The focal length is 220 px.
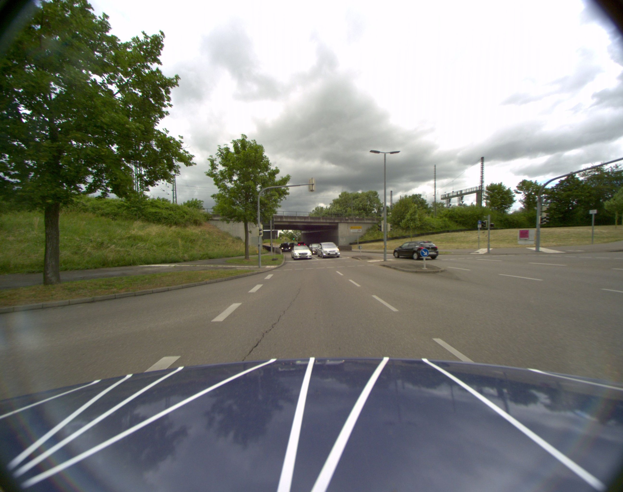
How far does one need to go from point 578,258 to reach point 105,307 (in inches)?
956

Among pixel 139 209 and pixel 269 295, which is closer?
pixel 269 295

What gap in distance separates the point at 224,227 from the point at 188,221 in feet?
21.1

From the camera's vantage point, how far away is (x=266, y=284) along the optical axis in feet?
32.6

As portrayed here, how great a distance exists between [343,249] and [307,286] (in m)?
27.5

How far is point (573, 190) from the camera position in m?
46.8

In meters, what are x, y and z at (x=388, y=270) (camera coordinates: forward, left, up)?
(12.86, -4.45, -1.30)

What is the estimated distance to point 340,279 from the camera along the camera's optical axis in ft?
35.1

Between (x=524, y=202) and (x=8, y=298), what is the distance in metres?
72.3

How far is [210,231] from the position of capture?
96.1 ft

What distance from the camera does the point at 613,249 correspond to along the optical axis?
635 inches

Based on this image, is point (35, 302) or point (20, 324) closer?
point (20, 324)

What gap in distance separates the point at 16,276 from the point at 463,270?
22.4 metres

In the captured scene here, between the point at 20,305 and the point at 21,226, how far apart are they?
60.6 feet

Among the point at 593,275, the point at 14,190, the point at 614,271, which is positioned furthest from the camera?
the point at 614,271

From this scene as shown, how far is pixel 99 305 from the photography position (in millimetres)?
7015

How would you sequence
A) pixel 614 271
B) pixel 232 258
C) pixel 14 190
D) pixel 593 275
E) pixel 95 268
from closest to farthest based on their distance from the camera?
pixel 14 190
pixel 593 275
pixel 614 271
pixel 95 268
pixel 232 258

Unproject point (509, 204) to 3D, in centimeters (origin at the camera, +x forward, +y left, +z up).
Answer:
(4923, -4421, 983)

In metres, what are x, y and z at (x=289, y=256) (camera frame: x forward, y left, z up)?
(28.53, 2.97, -1.05)

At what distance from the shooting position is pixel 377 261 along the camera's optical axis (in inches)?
725

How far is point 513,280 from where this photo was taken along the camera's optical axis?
8.55 meters

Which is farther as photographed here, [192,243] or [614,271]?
[192,243]

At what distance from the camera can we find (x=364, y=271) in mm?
13424
